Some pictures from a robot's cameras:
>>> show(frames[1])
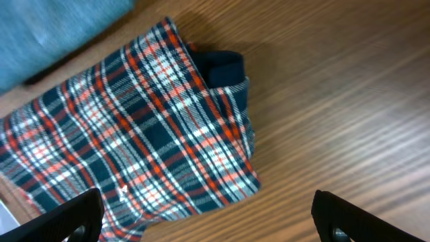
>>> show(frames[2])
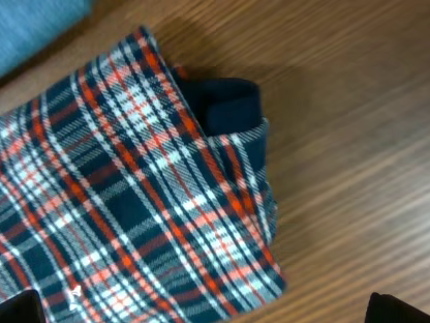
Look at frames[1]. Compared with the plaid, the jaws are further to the right in the image.
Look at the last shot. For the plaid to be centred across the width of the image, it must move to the right.
